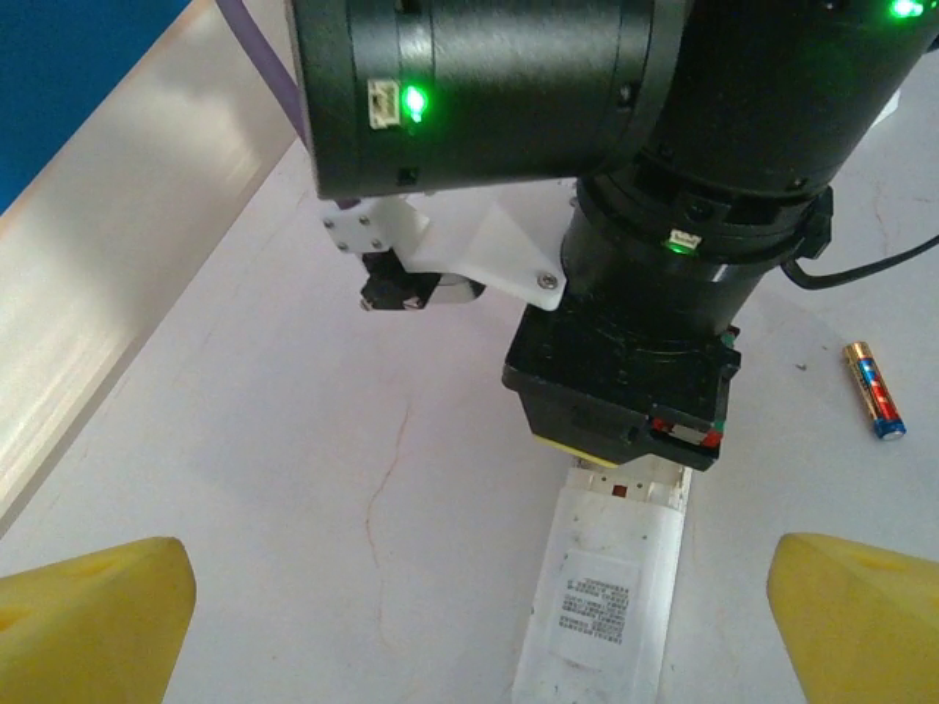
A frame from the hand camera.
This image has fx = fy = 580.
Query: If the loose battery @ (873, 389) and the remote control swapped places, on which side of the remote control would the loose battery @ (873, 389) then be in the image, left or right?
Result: Left.
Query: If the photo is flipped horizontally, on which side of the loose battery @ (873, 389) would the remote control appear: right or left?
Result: Right.
